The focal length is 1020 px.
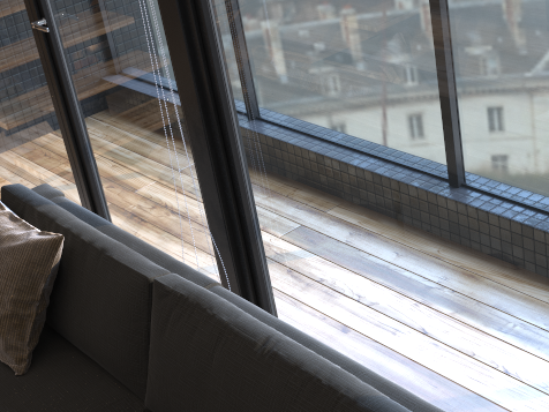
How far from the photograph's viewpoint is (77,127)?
3872 millimetres

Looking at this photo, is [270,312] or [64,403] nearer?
[64,403]

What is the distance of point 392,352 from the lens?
9.21 ft

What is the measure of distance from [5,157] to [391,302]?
2.54 meters

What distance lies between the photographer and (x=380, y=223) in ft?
8.54

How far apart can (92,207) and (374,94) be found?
6.29ft

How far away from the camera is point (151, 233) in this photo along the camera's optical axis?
376 centimetres

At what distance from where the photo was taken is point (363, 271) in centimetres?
275

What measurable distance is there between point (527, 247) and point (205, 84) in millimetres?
1126

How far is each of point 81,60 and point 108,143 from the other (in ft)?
1.05

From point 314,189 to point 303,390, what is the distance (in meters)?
0.79

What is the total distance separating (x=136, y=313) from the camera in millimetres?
2608

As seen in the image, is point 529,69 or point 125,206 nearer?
point 529,69

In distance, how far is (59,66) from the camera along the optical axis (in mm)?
3758

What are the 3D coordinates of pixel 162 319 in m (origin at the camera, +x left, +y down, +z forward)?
(0.27, 0.27, 2.49)

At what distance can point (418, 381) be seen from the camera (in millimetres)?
2768

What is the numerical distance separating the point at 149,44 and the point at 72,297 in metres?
0.84

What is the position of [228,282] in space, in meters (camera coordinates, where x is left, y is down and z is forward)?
(0.15, 0.24, 3.30)

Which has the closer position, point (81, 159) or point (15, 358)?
point (15, 358)

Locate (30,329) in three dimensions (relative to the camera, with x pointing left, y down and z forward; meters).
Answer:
(0.68, 0.34, 2.86)

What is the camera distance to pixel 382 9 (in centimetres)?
226

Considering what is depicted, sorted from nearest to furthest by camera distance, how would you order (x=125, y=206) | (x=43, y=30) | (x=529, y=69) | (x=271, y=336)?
1. (x=529, y=69)
2. (x=271, y=336)
3. (x=43, y=30)
4. (x=125, y=206)

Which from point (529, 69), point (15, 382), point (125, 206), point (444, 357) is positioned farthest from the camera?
point (125, 206)
